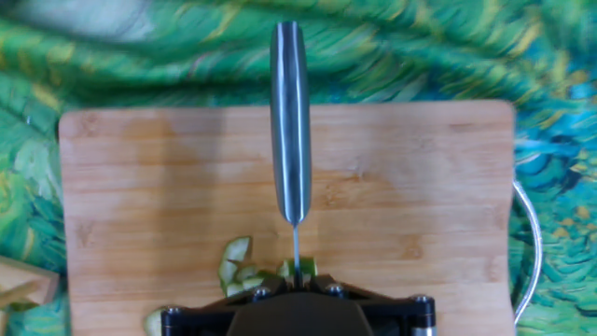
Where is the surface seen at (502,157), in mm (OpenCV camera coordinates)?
(152, -13, 323)

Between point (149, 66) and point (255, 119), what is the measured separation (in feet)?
0.27

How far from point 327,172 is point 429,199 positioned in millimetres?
81

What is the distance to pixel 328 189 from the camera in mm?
319

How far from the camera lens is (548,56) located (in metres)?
0.33

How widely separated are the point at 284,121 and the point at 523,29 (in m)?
0.27

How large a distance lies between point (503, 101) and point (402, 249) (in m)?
0.14

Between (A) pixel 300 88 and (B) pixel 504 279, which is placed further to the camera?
(B) pixel 504 279

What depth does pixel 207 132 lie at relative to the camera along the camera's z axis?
313 mm

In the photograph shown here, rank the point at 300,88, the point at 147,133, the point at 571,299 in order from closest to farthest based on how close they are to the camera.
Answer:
the point at 300,88 < the point at 147,133 < the point at 571,299

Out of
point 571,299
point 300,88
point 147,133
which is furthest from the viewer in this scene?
point 571,299

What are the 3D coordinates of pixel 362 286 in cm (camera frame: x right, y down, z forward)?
(4.6, 8.6, 32.3)

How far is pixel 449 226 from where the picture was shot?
0.32 m

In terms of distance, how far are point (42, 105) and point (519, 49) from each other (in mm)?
365

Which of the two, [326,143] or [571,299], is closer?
[326,143]

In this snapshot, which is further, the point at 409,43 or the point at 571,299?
the point at 571,299

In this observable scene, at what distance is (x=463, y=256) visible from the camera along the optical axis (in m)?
0.33

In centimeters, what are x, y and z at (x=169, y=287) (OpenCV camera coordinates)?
(-10.0, 8.4, 31.7)

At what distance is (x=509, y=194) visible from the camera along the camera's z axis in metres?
0.33

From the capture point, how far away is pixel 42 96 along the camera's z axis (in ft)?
1.01

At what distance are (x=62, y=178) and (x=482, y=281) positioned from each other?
0.33 m

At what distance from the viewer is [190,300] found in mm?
317

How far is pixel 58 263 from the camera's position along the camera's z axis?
1.072ft
